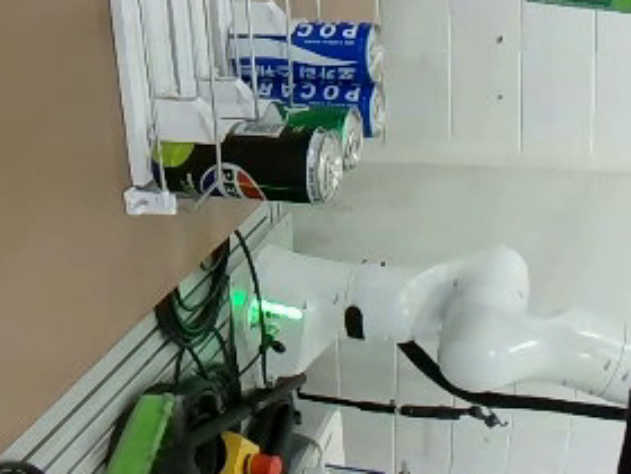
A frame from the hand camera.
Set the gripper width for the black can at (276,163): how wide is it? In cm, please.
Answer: approx. 5.1 centimeters
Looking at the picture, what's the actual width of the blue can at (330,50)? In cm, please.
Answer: approx. 5.3 centimeters
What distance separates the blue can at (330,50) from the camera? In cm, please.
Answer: approx. 70.1 centimeters
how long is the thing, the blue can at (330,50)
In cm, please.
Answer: approx. 13.5 centimeters
